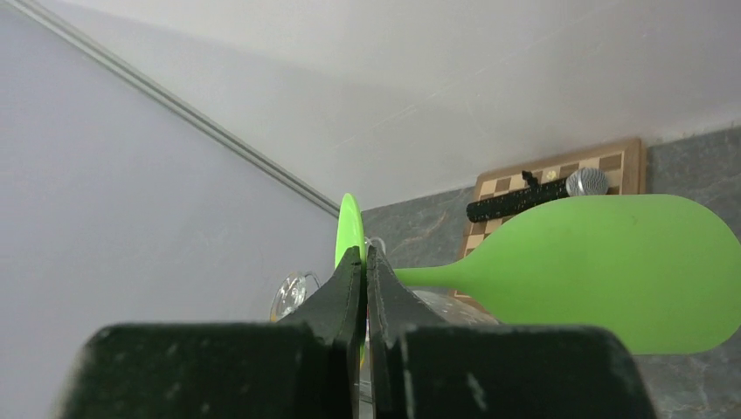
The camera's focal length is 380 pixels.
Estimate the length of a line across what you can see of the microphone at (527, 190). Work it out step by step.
Real size ≈ 22.9 cm
Endpoints: (468, 204), (604, 173)
Apparent size = √((604 - 468)² + (204 - 173)²) = 139 px
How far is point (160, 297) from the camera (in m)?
0.830
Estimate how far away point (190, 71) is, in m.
0.802
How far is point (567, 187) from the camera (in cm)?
55.0
